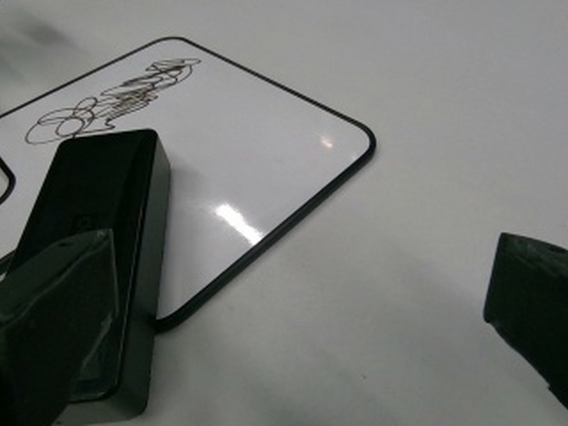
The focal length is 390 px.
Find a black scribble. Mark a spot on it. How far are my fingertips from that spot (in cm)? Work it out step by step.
Where the fingertips would meet: pixel (290, 235), depth ≈ 11.2 cm
Black scribble: pixel (87, 119), depth ≈ 24.8 cm
Ahead = object depth − fingertip depth = 24.8 − 11.2 = 13.6 cm
Right of the fingertips ≈ -12.0 cm
Down from the fingertips ≈ -6.6 cm
Straight-line distance = √(ahead² + right² + down²) = √(13.6² + (-12.0)² + (-6.6)²) = 19.3 cm
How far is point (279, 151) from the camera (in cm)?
21.0
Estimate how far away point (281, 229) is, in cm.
17.6
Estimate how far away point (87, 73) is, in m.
0.288
